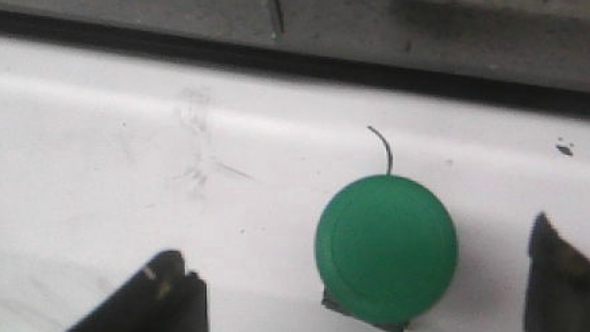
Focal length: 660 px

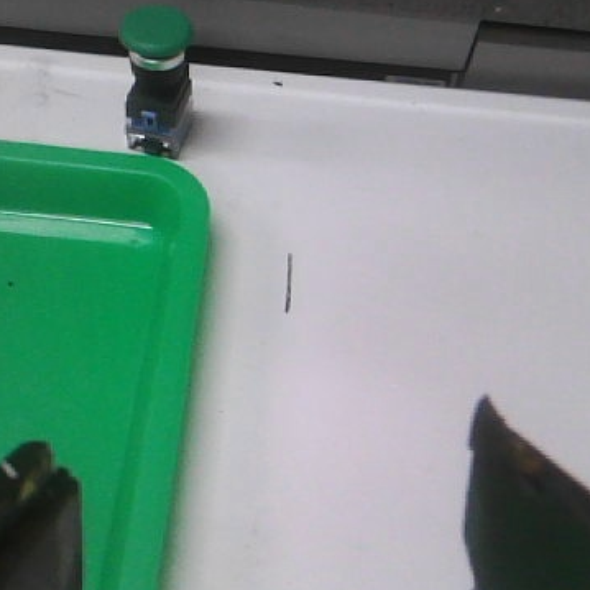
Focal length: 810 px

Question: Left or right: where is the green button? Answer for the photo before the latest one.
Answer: right

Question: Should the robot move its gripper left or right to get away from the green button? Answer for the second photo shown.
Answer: right

